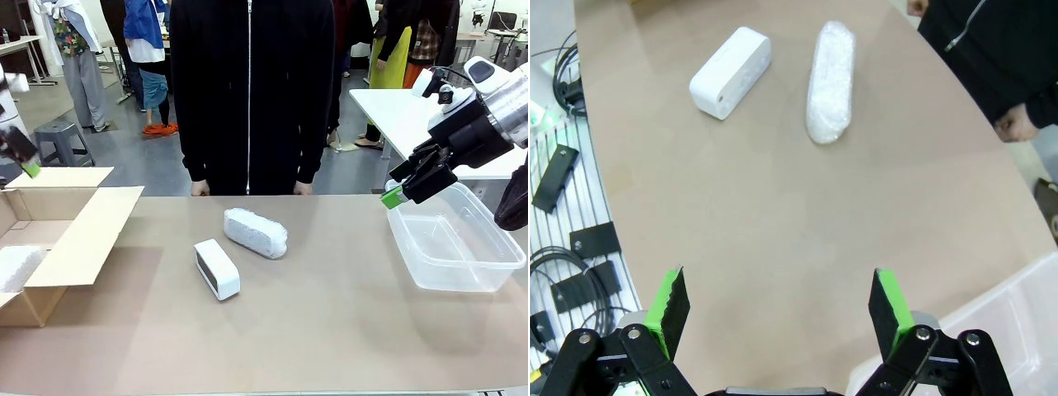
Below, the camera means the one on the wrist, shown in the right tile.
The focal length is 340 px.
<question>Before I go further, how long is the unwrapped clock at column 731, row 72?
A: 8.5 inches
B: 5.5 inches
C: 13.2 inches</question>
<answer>B: 5.5 inches</answer>
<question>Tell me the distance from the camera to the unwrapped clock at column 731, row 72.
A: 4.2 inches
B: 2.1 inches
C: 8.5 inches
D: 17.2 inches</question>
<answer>D: 17.2 inches</answer>
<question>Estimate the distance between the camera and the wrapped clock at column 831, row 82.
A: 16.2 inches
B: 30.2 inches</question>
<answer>A: 16.2 inches</answer>
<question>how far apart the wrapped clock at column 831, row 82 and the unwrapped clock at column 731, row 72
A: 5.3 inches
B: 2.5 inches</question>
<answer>A: 5.3 inches</answer>
